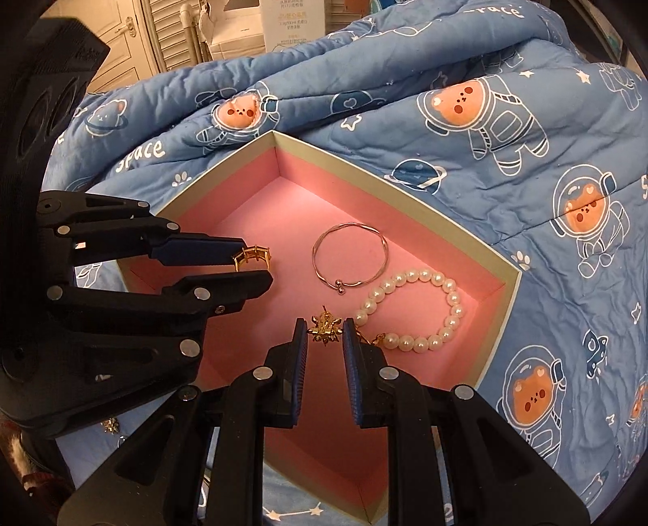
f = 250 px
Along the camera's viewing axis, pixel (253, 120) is 202 millimeters out.
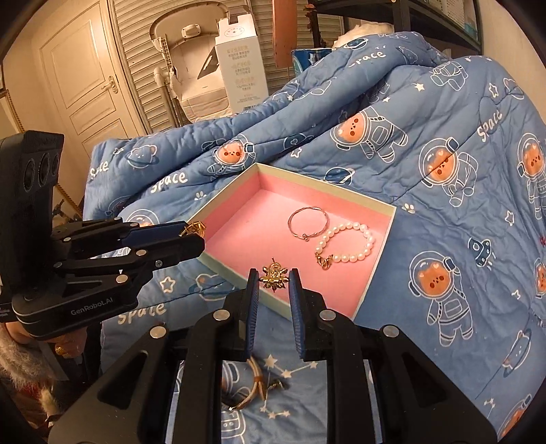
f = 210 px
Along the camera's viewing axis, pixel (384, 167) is 271 millimeters out.
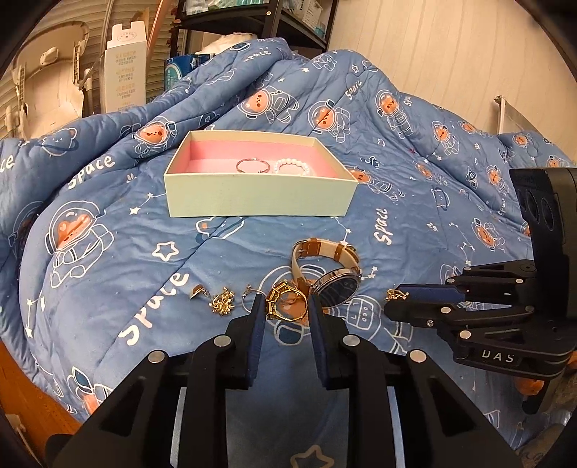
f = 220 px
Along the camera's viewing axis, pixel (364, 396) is 51 millimeters out.
